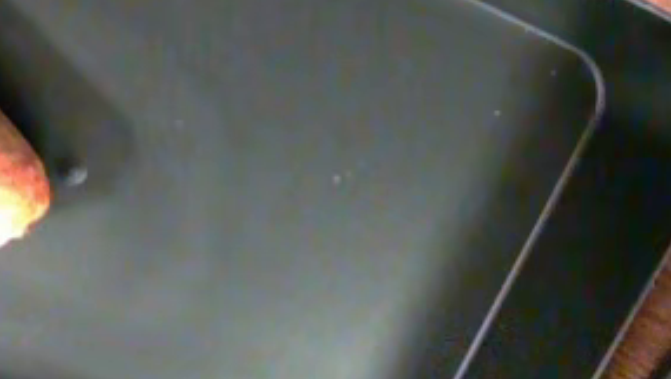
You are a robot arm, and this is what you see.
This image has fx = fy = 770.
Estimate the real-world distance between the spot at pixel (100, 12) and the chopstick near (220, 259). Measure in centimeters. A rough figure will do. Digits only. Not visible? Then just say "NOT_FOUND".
NOT_FOUND
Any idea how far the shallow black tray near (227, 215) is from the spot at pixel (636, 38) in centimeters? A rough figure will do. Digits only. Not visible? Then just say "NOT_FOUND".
11
